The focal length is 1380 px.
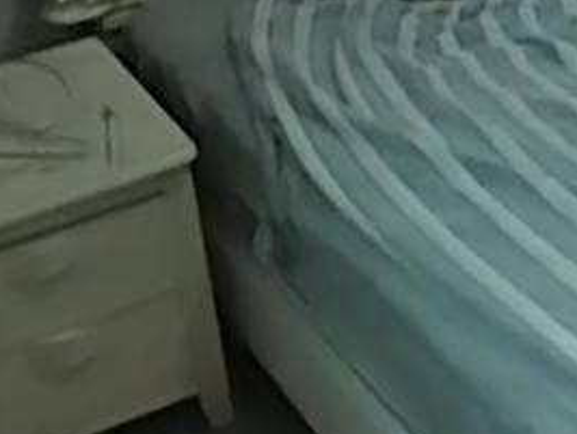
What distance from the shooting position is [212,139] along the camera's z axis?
1706 mm

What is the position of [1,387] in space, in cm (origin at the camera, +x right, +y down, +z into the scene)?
(-35.8, 21.3, 173.3)

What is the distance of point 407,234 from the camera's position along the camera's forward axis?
140.8 cm

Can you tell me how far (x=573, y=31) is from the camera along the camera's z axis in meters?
1.73

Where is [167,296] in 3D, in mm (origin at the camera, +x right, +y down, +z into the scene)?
(-153, 101, 1751)

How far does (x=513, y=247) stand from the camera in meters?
1.36

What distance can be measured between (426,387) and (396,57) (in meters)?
0.46

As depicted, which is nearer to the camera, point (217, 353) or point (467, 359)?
point (467, 359)

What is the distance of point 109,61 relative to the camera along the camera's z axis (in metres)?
1.77

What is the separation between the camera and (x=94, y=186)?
5.309 feet

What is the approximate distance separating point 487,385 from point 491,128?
1.095ft

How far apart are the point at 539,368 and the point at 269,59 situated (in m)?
0.59

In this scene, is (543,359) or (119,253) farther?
(119,253)

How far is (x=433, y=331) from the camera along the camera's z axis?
54.45 inches

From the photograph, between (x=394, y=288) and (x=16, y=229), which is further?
(x=16, y=229)

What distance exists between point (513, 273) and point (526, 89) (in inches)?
14.28

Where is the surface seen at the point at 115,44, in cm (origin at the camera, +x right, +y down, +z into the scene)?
(-22.8, -22.8, 184.5)

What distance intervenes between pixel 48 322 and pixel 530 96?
64.5 centimetres

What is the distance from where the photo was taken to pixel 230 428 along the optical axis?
1897mm

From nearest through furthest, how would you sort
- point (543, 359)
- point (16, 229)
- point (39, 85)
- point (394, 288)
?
point (543, 359)
point (394, 288)
point (16, 229)
point (39, 85)

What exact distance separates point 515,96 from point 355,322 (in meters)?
0.33

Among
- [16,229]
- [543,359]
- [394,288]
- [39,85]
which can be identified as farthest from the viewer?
[39,85]

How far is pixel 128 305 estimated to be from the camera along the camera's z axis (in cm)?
173.7
